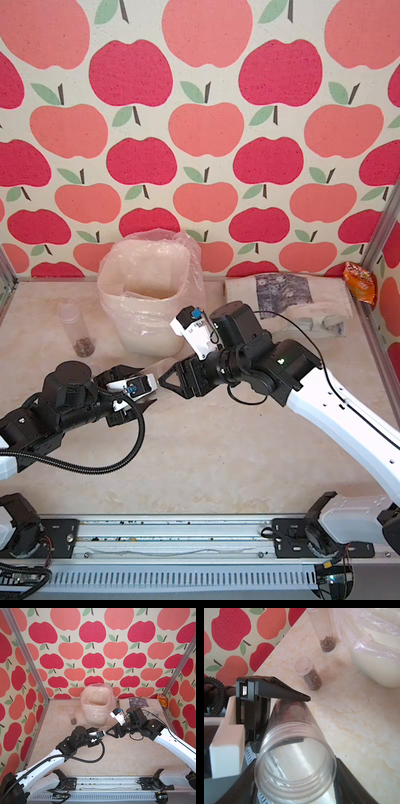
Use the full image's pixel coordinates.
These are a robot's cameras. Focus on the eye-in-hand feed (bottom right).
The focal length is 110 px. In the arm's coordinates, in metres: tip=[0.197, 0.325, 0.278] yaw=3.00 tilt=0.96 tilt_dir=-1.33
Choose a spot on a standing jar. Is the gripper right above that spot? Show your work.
Standing jar: at (323, 628)
Spot straight below the gripper: (339, 756)
Offset right in the image ≈ 0.014 m, ignoring height (the point only appears left of the landing spot because of the viewpoint)
Offset up in the image ≈ 0.356 m
Image right, in the arm's axes = (cos(yaw), sin(yaw)) = (cos(3.00), sin(3.00)) = (-0.990, 0.141)
Image up, in the arm's axes = (-sin(yaw), cos(yaw)) = (-0.141, -0.990)
Move = offset right * image right + offset up * image up = 0.014 * (-0.990, 0.141) + 0.356 * (-0.141, -0.990) = (-0.064, -0.350) m
Target = tip + move = (0.197, 0.325) + (-0.064, -0.350) = (0.133, -0.025) m
Distance to move = sqrt((-0.064)^2 + (-0.350)^2) = 0.356 m
Lined up (within 0.02 m)? 0.356 >= 0.02, so no
